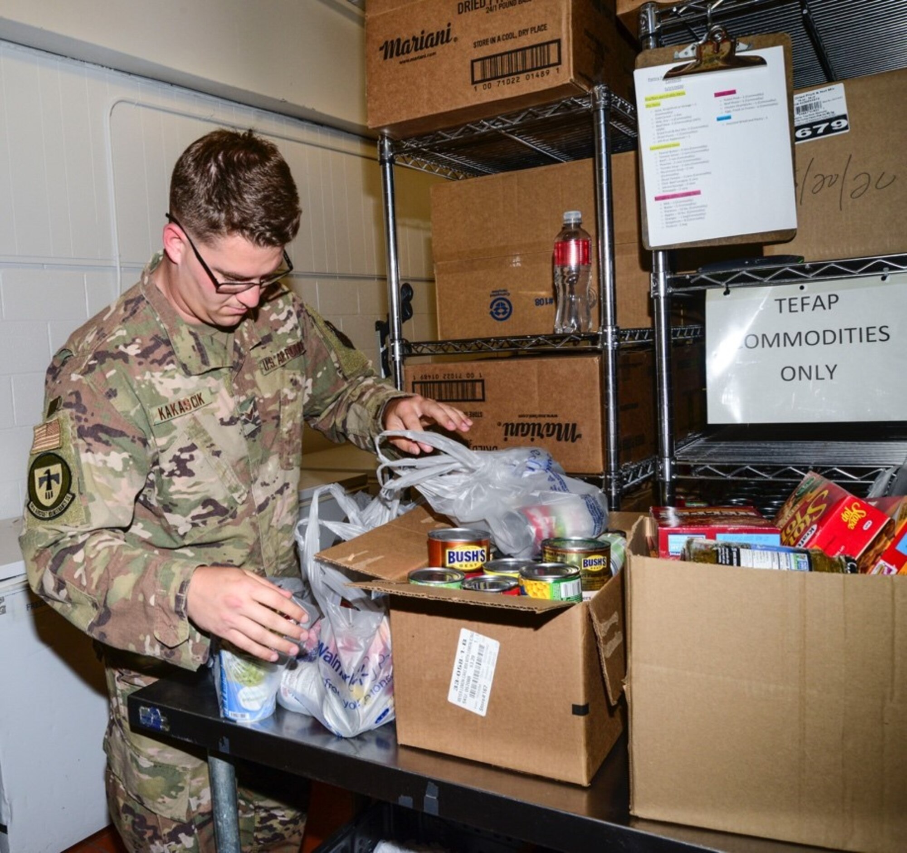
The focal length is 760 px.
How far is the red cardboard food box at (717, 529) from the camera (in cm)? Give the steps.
Opposite edges: (655, 532), (779, 531)
Actual size: about 16.8 cm
Apparent size = sqrt((779 - 655)^2 + (532 - 531)^2) = 124 px
Depth = focal length * actual size / apparent size = 760 * 16.8 / 124 = 103.0 cm
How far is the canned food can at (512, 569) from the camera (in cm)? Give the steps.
Opposite edges: (487, 561), (531, 564)
Actual size: about 6.2 cm
Apparent size = sqrt((531 - 487)^2 + (564 - 561)^2) = 44 px
Depth = focal length * actual size / apparent size = 760 * 6.2 / 44 = 107.1 cm
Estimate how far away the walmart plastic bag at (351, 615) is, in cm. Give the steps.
Opposite edges: (341, 486), (335, 734)
Actual size: about 36.1 cm
Apparent size = sqrt((341 - 335)^2 + (734 - 486)^2) = 248 px
Depth = focal length * actual size / apparent size = 760 * 36.1 / 248 = 110.6 cm
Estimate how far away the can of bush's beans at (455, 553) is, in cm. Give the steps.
Opposite edges: (427, 549), (490, 549)
Actual size: about 8.9 cm
Apparent size = 490 - 427 = 63 px
Depth = focal length * actual size / apparent size = 760 * 8.9 / 63 = 107.4 cm
